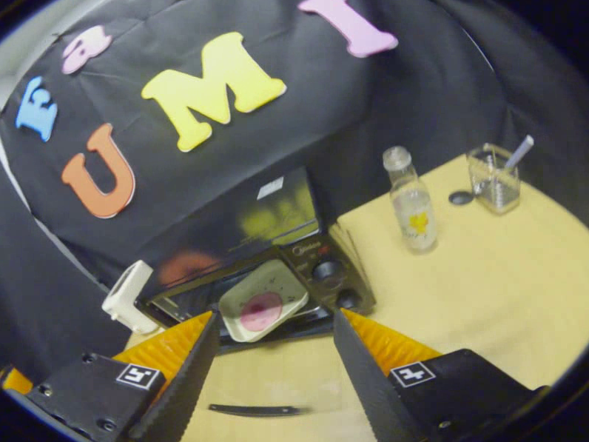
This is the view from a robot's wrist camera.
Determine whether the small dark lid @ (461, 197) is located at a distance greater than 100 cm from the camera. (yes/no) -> No.
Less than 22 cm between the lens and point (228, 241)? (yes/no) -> No.
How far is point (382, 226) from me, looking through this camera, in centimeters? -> 48.3 cm, roughly.
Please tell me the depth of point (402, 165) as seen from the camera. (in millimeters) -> Maybe 305 mm.
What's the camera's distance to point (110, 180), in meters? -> 0.587 m or so.
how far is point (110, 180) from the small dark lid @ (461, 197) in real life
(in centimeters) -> Somewhere around 97.1 cm.
